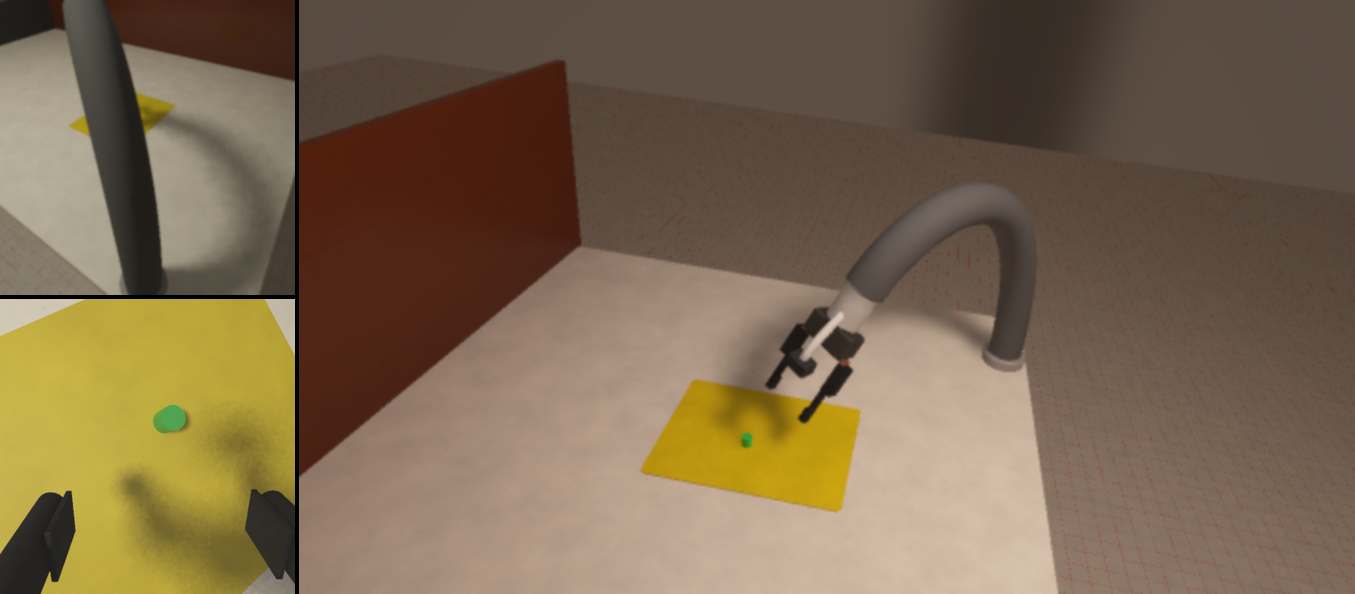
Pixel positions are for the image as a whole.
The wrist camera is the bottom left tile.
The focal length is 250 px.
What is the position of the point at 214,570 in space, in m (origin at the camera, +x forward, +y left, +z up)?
(0.202, -0.053, -0.098)

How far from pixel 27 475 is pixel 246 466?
0.560 ft

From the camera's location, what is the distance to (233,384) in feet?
0.720

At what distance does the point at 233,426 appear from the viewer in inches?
8.53

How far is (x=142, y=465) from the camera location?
0.623 ft

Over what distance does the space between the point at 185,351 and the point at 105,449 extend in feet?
0.339

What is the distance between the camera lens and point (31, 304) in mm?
176

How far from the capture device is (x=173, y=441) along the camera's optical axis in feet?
0.652

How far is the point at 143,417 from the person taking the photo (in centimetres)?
19.3

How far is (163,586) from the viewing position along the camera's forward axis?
18.8 centimetres

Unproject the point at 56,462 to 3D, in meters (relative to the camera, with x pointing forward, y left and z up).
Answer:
(0.171, 0.062, -0.011)

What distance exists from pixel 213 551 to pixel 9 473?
0.161m

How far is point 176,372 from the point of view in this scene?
0.204 metres

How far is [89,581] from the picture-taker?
6.79 inches

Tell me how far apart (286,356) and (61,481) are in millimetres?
226

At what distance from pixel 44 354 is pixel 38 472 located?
0.266 feet

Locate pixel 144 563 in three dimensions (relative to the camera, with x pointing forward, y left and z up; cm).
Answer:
(18.5, 0.3, -8.5)

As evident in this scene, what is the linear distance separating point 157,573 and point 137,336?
0.585 feet
